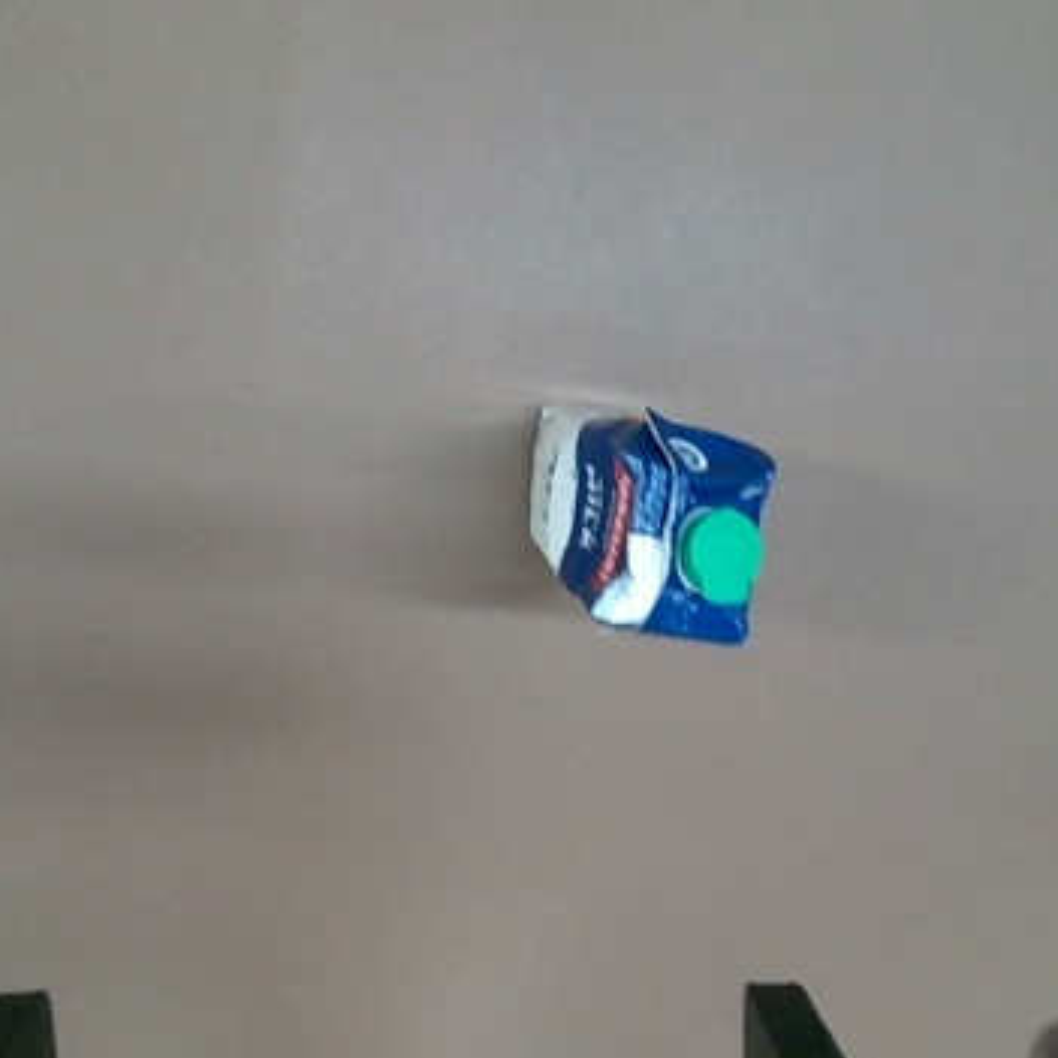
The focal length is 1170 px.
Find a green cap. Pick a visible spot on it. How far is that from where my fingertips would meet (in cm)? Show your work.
Where the fingertips would meet: at (400, 1005), depth ≈ 16.4 cm
Green cap: at (721, 547), depth ≈ 43.8 cm
Ahead = object depth - fingertip depth = 43.8 - 16.4 = 27.4 cm
Right of the fingertips ≈ 10.2 cm
Down from the fingertips ≈ -7.2 cm
Total distance = √(ahead² + right² + down²) = √(27.4² + 10.2² + (-7.2)²) = 30.1 cm
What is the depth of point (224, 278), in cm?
59.0
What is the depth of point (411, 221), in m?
0.591
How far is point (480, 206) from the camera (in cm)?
59.2
